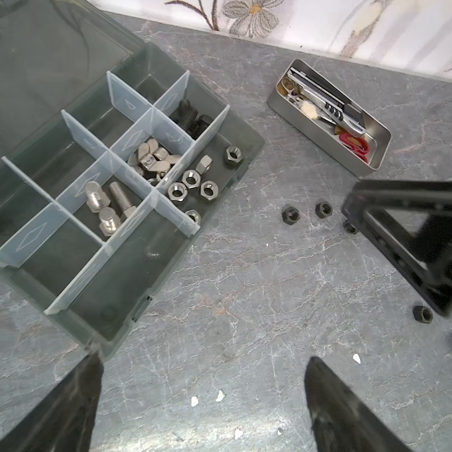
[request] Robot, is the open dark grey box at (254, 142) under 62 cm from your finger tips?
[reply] yes
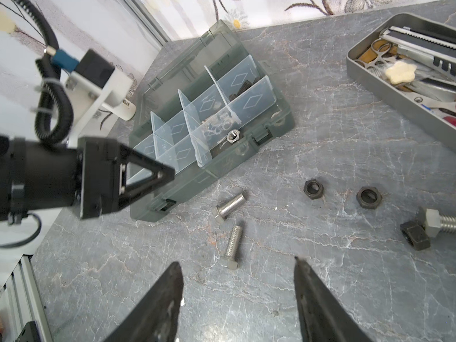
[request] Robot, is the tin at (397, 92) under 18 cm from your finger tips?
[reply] no
